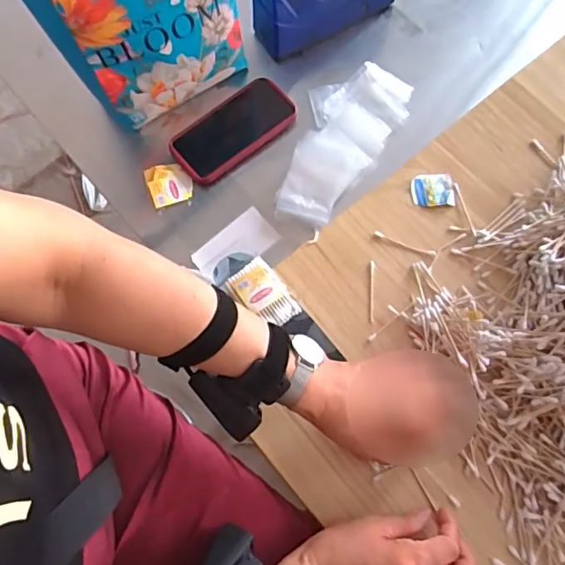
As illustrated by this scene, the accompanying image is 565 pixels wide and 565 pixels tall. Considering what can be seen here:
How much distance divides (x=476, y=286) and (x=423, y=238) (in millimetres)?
78

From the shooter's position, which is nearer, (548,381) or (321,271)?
(548,381)

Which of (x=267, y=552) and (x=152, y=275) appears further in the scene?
(x=267, y=552)

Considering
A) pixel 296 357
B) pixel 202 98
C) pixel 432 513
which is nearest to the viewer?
pixel 296 357

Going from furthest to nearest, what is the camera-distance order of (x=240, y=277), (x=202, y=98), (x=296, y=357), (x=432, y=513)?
1. (x=202, y=98)
2. (x=240, y=277)
3. (x=432, y=513)
4. (x=296, y=357)

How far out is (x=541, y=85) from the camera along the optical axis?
0.67 m

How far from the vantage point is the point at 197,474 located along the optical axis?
473mm

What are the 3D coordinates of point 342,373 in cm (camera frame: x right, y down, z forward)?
(5.3, 8.0, 45.6)

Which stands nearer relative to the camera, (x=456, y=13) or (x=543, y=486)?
(x=543, y=486)

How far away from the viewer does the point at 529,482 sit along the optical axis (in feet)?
1.63

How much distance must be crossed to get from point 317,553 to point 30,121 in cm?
127.0

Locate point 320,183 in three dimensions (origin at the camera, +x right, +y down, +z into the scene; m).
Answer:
(0.048, -0.127, 0.661)

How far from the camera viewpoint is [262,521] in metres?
0.46

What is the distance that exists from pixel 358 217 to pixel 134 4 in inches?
13.32

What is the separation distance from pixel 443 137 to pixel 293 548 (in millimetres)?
492

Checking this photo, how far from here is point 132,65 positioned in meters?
0.63

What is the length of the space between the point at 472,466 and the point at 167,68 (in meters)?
0.58

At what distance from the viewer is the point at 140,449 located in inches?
18.22

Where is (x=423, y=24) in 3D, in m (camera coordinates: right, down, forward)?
(0.215, -0.394, 0.790)

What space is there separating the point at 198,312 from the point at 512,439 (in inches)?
13.32

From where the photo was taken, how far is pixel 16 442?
0.28 meters

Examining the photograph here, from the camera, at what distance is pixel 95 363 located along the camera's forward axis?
0.52m

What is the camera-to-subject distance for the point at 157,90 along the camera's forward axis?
0.68 m
